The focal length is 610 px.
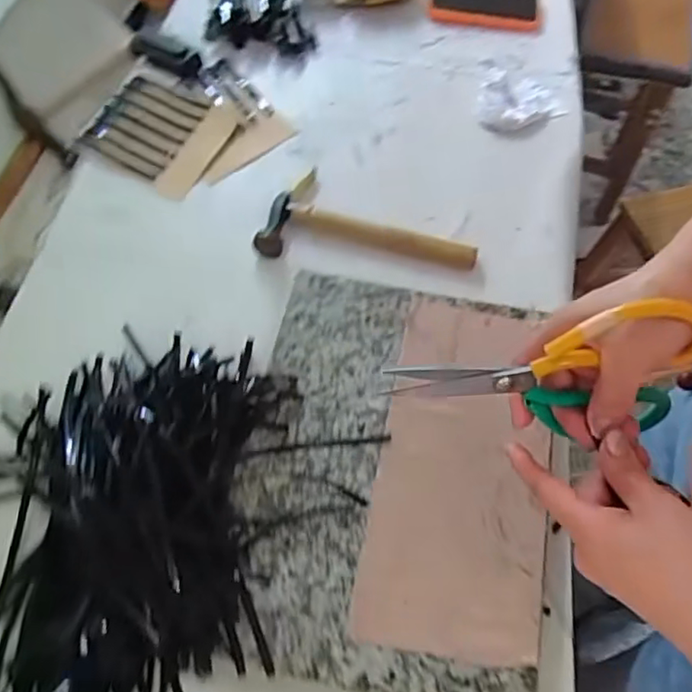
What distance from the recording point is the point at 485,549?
0.519 meters

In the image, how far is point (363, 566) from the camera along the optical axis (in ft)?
1.678

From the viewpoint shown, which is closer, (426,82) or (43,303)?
(43,303)

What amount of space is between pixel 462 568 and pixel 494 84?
622 millimetres

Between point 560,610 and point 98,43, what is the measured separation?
0.891 meters

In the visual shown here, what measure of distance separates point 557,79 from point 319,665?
31.25 inches

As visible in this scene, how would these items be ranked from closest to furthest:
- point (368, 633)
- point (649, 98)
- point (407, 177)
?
point (368, 633) → point (407, 177) → point (649, 98)

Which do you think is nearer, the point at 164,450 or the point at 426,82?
the point at 164,450

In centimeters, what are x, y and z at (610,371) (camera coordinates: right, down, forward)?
(16.2, 1.6, 37.1)

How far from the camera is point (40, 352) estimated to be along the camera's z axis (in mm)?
662

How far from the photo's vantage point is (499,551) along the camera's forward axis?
0.516 m

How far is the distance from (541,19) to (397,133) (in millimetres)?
350

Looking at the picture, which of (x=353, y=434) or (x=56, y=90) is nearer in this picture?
(x=353, y=434)

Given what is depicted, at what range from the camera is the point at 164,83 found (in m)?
0.828

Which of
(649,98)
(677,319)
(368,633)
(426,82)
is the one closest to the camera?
(677,319)

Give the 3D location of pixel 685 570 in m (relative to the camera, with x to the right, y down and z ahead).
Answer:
(0.177, 0.117, 0.314)

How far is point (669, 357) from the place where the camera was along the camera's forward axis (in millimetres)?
367

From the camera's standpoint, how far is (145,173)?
2.499ft

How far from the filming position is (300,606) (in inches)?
19.31

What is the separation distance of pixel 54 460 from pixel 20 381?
0.452 ft

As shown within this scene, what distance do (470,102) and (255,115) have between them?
0.293 metres

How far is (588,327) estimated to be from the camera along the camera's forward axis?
0.355 meters

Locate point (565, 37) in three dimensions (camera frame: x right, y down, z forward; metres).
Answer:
(0.326, -0.458, 0.907)
